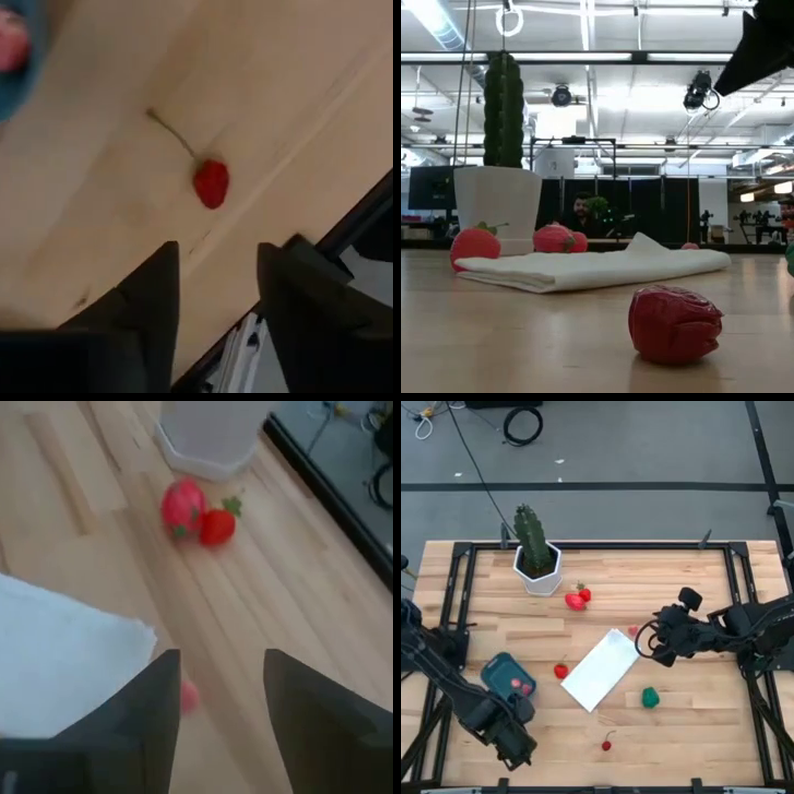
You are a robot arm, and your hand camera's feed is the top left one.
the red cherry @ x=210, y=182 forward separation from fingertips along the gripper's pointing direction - 9.3 cm.
